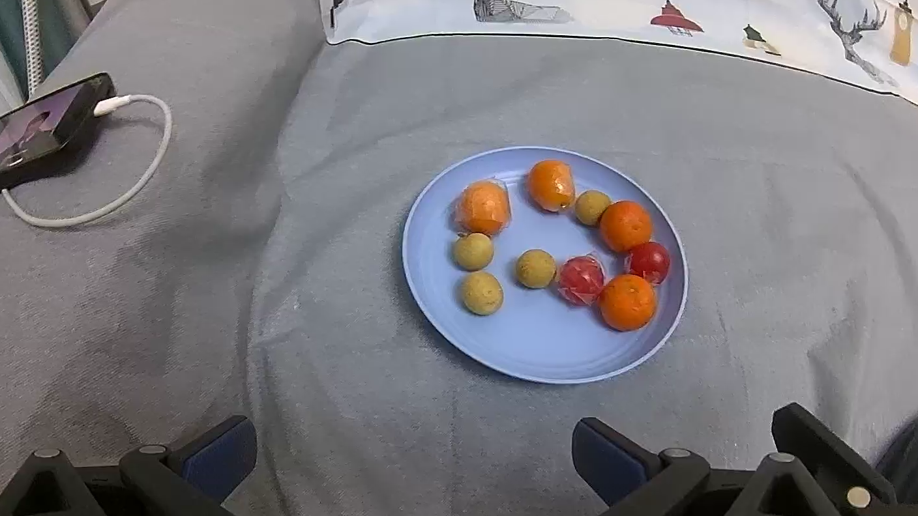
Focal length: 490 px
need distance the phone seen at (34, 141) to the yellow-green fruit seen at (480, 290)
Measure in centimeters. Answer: 28.9
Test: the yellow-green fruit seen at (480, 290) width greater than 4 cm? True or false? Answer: false
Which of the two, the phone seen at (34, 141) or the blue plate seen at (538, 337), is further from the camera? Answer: blue plate
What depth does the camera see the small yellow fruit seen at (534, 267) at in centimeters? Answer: 31.4
